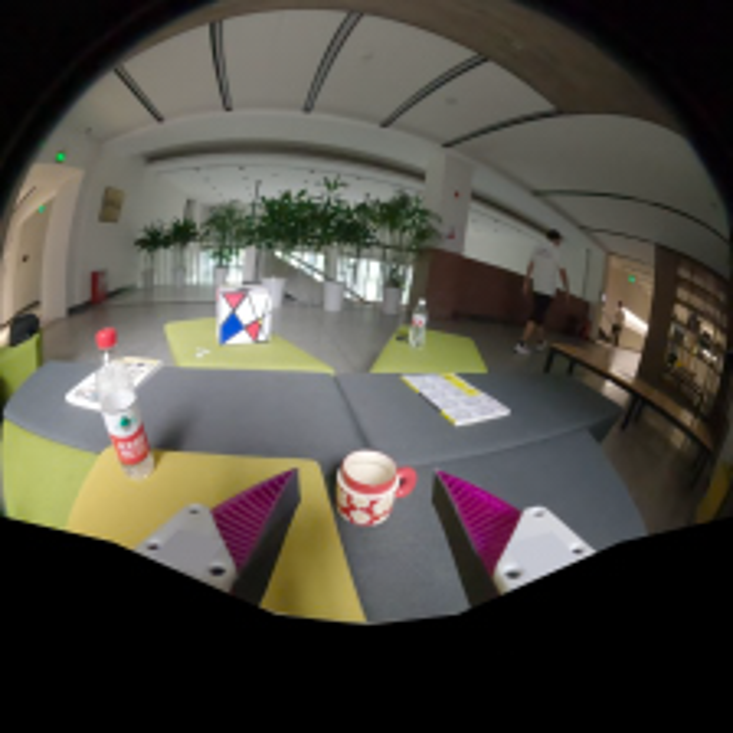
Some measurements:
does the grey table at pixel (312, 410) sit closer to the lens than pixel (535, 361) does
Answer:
Yes.
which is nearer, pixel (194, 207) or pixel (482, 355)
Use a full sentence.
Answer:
In the comparison between pixel (194, 207) and pixel (482, 355), the closer to the camera is pixel (482, 355).
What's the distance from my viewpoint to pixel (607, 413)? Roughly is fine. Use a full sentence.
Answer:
In this image, the depth of pixel (607, 413) is roughly 0.9 m.
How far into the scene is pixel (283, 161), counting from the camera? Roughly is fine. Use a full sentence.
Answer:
From where the picture was taken, pixel (283, 161) is about 4.9 m away.
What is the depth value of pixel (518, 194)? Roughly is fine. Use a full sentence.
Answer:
Measured from the camera, pixel (518, 194) is 4.9 m away.
